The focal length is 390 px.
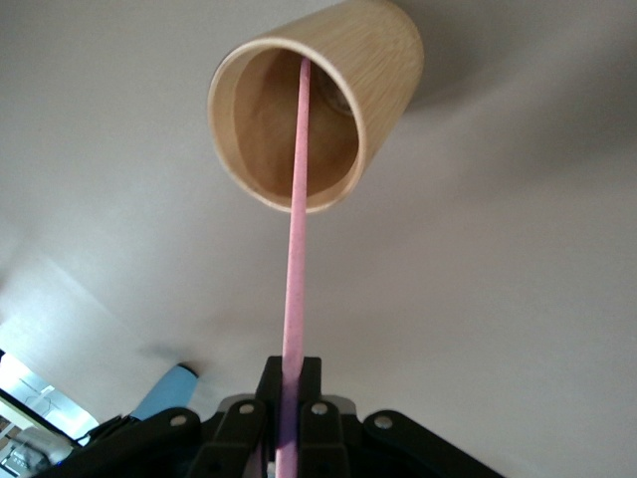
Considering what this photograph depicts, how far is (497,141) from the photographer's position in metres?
0.261

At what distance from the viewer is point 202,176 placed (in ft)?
1.280

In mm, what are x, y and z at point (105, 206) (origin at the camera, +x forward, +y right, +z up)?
(491, -277, 44)

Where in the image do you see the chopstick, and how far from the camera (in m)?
(295,249), 0.162 m

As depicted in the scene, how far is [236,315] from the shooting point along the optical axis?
524 millimetres

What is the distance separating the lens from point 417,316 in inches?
15.35

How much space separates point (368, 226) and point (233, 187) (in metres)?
0.141

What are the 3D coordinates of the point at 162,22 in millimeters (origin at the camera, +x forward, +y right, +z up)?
(305, -126, 174)

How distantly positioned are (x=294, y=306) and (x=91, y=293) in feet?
2.129

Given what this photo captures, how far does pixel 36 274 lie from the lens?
2.340ft

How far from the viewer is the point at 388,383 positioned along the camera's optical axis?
48.2cm

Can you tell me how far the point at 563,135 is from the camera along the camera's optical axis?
0.795 ft

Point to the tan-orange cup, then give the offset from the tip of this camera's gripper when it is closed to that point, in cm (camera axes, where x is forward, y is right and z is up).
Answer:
[378,59], offset (1.5, 3.8, 14.4)

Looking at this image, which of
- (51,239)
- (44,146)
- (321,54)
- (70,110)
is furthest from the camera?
(51,239)

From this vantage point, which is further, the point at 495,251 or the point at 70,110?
the point at 70,110

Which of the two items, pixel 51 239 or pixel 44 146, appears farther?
pixel 51 239

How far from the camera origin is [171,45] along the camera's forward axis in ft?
1.029

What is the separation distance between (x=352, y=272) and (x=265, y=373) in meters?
0.252

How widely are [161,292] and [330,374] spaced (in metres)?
0.274
